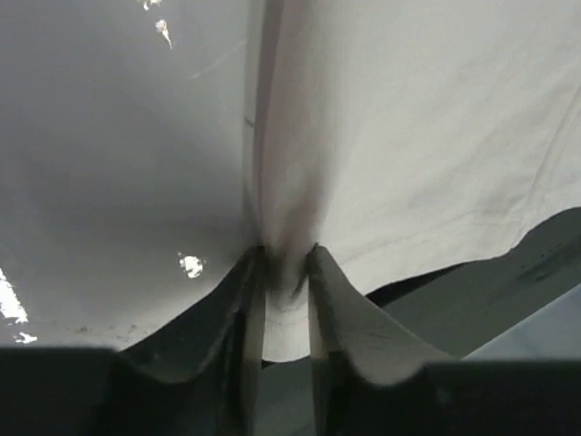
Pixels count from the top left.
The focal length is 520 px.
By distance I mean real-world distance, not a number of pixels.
1. How far is the spot at pixel (177, 4) located from the spot at pixel (144, 143)? A rough figure will do.
The vector from the spot at pixel (177, 4) to the spot at pixel (144, 143) has a length of 3 centimetres.
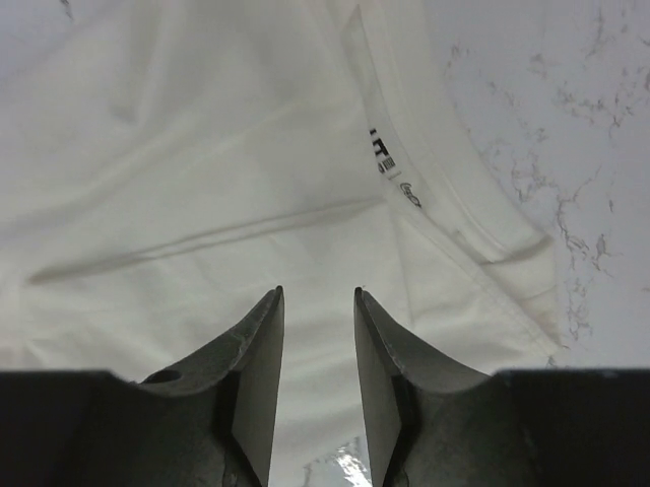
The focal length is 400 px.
2. How far is the spot at pixel (370, 238) located from the spot at pixel (495, 146)? A rough figure will do.
The vector from the spot at pixel (370, 238) to the spot at pixel (495, 146) has a length of 8 centimetres.
